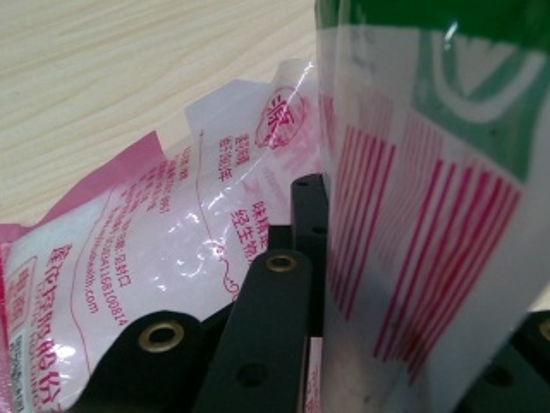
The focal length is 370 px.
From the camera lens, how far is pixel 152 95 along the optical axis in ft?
0.688

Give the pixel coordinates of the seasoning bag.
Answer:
(415, 198)

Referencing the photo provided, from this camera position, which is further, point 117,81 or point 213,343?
point 117,81

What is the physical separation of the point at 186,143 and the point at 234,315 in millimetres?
140

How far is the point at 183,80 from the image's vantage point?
21.4 cm

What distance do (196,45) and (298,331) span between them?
0.209 meters

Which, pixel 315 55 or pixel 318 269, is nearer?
pixel 318 269

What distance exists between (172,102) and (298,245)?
0.149 metres

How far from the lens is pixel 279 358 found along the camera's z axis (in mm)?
55

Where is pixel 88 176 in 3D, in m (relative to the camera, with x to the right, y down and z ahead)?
(-0.091, -0.015, 0.187)

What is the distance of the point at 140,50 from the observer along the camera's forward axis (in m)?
0.225

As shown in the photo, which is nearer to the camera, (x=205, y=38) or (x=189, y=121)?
(x=189, y=121)

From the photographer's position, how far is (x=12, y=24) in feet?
0.784

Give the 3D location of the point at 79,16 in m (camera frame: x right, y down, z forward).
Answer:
(-0.122, -0.119, 0.241)

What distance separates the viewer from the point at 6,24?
239 millimetres

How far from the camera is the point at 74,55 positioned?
0.739ft

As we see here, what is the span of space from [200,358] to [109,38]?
0.750 ft

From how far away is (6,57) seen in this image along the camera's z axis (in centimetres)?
22.6
